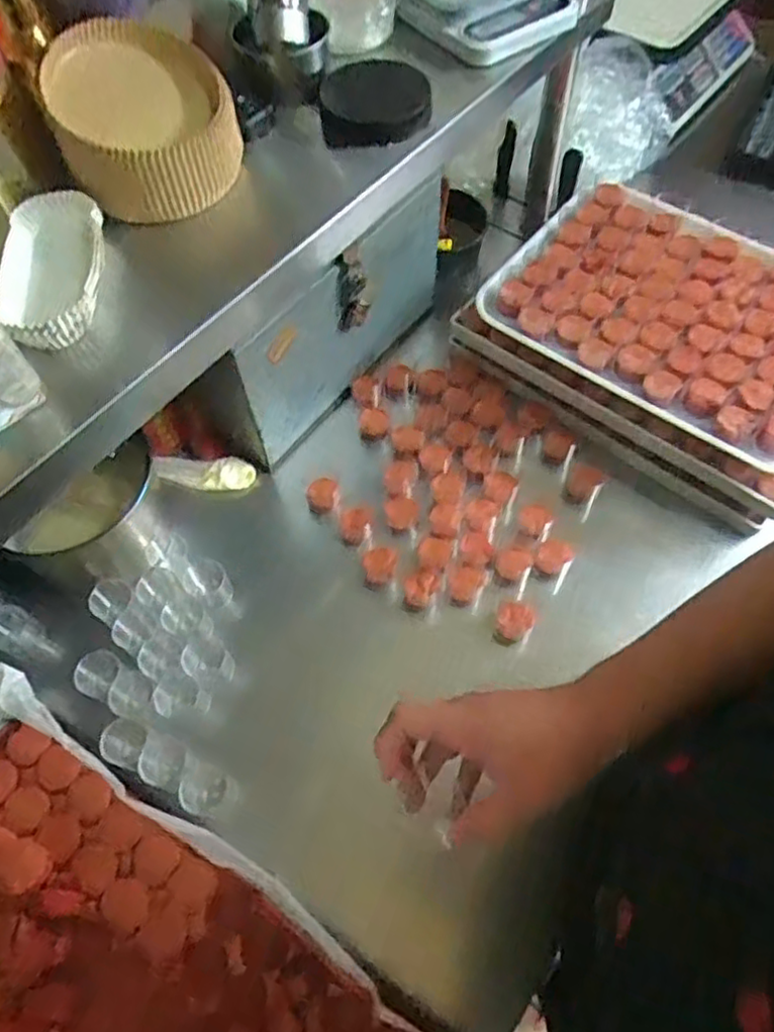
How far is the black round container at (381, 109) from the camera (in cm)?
68.3
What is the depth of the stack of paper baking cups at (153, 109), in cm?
59.9
